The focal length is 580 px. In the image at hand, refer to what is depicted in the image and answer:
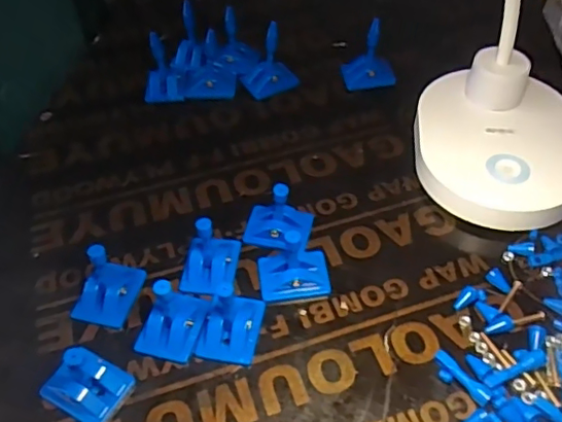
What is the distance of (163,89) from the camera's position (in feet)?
1.683

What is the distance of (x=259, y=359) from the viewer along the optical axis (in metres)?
0.345

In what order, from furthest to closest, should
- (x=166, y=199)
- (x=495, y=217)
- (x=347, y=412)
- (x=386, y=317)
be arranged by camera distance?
1. (x=166, y=199)
2. (x=495, y=217)
3. (x=386, y=317)
4. (x=347, y=412)

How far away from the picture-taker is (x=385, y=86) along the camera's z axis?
0.516 m

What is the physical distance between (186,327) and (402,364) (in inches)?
5.11

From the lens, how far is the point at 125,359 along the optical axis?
1.145 ft

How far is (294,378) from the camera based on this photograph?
0.335 metres

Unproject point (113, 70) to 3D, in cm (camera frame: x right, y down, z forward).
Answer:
(-15.9, -13.4, 55.4)

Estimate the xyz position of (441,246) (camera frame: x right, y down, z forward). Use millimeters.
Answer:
(109, 24, 397)

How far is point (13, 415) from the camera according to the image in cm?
32.6

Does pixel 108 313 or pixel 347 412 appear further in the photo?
pixel 108 313

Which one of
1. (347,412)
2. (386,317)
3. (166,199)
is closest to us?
(347,412)

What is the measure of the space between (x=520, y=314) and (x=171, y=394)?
0.215 metres

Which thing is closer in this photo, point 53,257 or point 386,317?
point 386,317

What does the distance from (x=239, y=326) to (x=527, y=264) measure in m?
0.194

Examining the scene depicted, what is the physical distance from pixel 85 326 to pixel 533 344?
0.892 ft

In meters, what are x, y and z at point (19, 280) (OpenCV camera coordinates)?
(-0.177, 0.047, 0.392)

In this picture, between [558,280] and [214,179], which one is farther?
[214,179]

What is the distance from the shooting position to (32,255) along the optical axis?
0.407 metres

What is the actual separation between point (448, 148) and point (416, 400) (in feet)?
0.615

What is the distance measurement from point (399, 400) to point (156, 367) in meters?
0.142

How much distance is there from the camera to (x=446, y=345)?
34.5cm

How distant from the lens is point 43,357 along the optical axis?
350 millimetres
